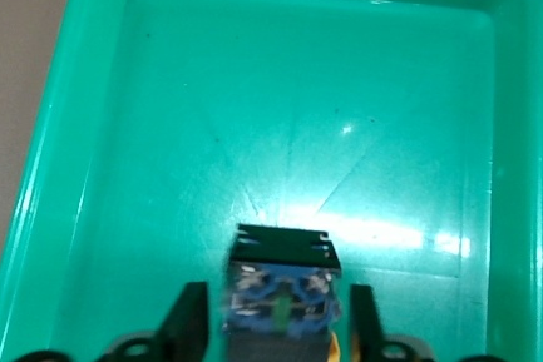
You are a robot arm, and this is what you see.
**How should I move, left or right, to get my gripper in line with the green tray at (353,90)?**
Hmm, right.

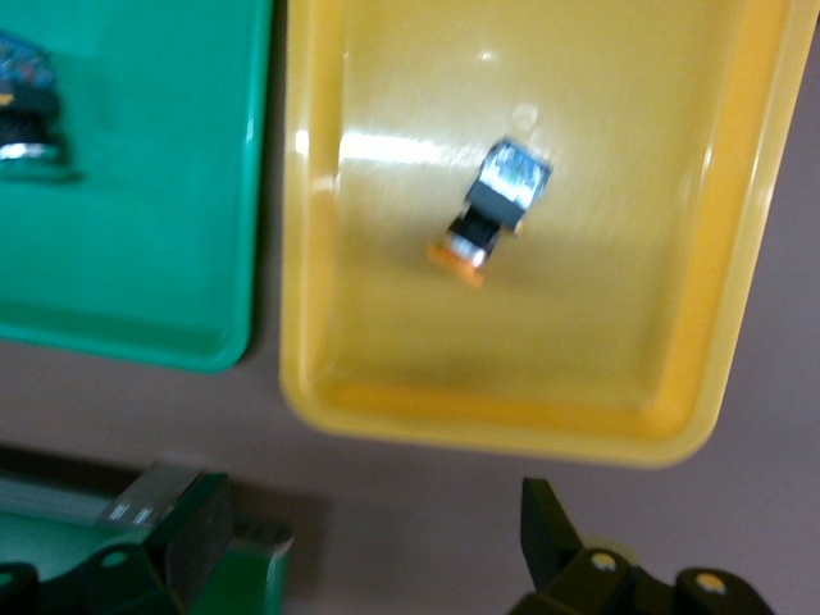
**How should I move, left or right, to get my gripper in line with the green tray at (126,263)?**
Hmm, left.

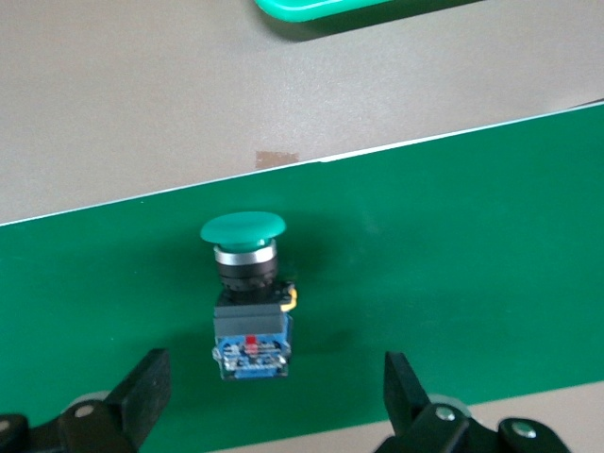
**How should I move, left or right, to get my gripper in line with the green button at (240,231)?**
Hmm, left.

